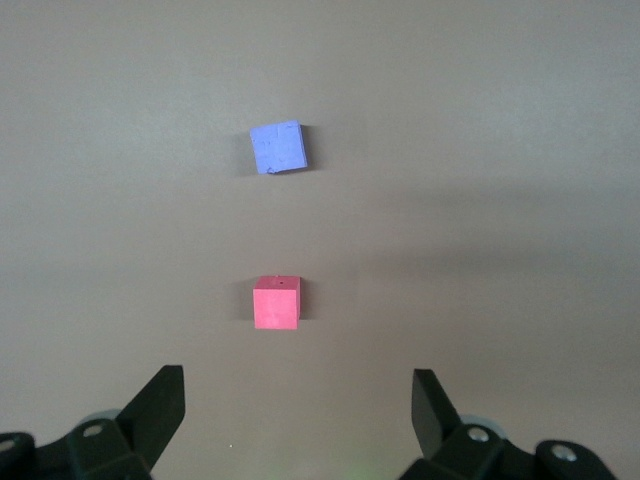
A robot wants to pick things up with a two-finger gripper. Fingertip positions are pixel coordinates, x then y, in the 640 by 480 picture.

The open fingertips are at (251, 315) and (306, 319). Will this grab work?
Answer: Yes

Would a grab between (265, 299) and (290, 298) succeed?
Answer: No

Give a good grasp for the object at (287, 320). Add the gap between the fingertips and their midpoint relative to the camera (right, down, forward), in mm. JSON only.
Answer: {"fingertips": [[250, 301], [306, 301]], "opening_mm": 82, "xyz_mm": [-65, 84, 569]}

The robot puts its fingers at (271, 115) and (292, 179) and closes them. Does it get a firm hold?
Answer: Yes

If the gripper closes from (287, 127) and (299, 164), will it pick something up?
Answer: No

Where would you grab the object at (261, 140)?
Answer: [[250, 154], [311, 142]]

